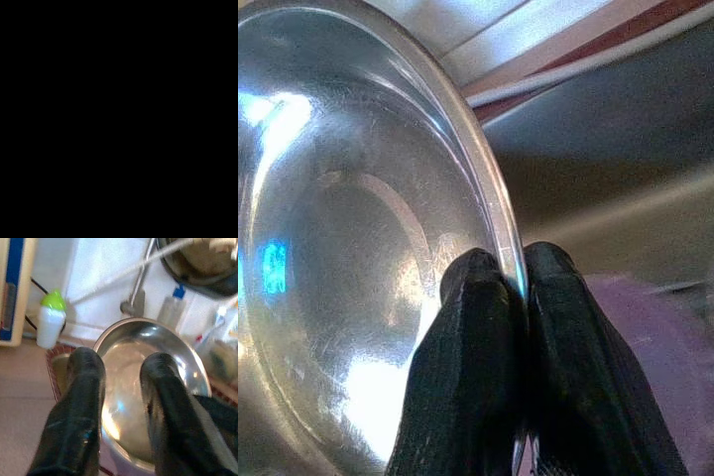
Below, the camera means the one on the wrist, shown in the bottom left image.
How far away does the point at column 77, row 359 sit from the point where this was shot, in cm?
I'd estimate 9.7 centimetres.
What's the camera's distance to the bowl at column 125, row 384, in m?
It's about 0.216 metres away.
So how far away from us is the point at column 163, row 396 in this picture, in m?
0.072 metres from the camera.
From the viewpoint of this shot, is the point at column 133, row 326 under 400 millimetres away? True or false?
True.
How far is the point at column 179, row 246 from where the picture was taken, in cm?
Around 41.6 centimetres.
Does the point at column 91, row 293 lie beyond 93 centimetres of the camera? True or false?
False.
